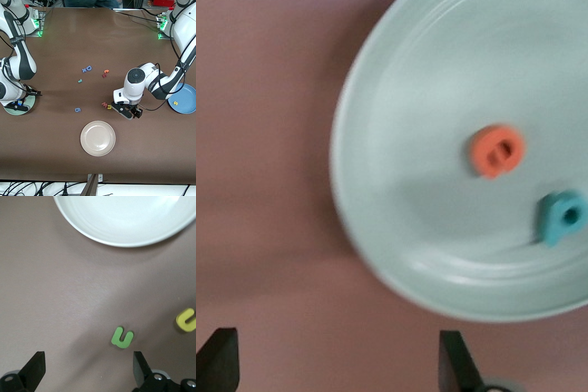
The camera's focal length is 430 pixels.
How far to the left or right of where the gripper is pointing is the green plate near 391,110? right 0.021 m
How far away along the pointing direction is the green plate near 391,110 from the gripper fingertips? 0.049 m
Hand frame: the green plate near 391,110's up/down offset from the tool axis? up 0.092 m
